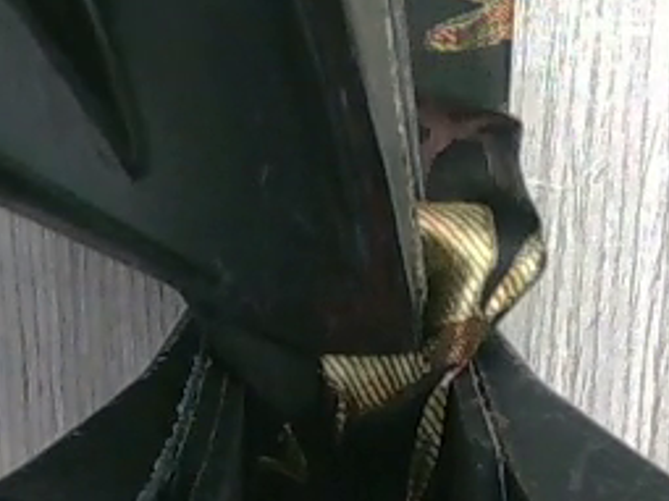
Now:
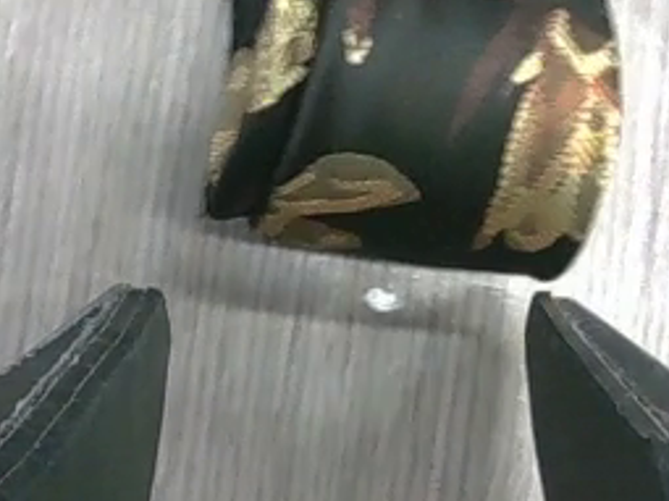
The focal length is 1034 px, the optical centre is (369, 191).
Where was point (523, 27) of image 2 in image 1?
moved
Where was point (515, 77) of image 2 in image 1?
moved
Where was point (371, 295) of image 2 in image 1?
hidden
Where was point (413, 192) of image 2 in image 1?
moved
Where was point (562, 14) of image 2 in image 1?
moved
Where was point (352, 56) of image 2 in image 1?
moved
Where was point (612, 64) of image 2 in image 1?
moved
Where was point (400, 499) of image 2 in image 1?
hidden
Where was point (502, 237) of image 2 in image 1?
moved
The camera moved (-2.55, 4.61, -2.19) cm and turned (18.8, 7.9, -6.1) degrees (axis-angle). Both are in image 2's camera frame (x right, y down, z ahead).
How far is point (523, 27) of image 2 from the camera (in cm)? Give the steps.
Same point in image 1: it moved, so can't triangulate
Depth ~ 12.6 cm
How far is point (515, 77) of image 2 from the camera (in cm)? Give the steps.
Same point in image 1: it moved, so can't triangulate
Depth ~ 12.3 cm
